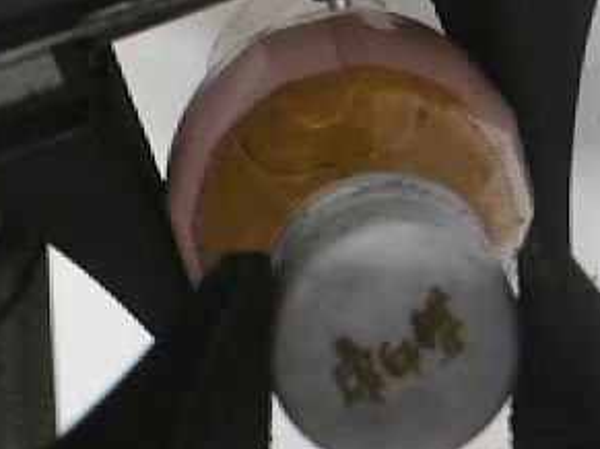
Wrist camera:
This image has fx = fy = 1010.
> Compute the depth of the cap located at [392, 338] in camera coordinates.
about 108mm
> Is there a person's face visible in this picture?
No, there is no person's face in view.
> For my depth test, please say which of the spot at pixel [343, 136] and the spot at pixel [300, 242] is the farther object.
the spot at pixel [343, 136]
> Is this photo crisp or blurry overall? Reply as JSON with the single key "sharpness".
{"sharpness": "blurry"}
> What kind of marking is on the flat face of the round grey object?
Gold-brown written characters
